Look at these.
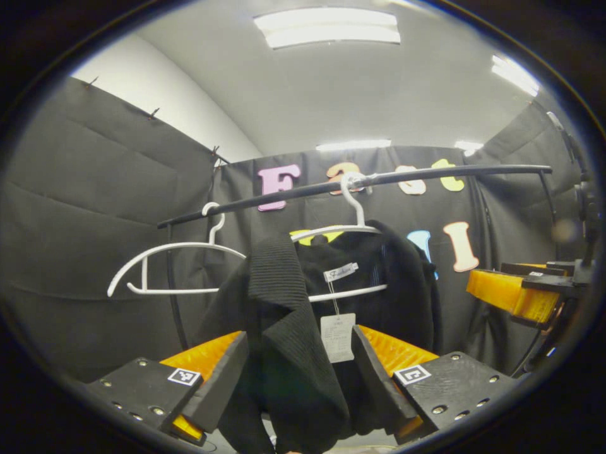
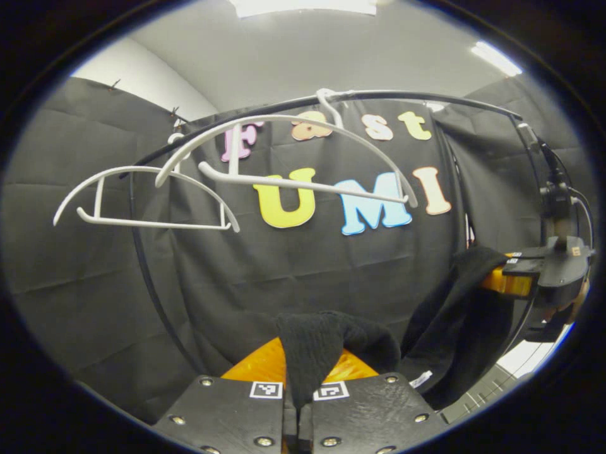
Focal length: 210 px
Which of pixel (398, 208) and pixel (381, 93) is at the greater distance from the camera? pixel (398, 208)
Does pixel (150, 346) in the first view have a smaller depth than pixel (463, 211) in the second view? Yes
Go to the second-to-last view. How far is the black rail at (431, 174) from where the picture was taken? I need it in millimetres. 272
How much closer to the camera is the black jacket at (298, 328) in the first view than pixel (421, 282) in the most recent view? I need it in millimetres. 676
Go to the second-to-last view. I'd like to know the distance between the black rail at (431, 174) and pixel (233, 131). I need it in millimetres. 2487
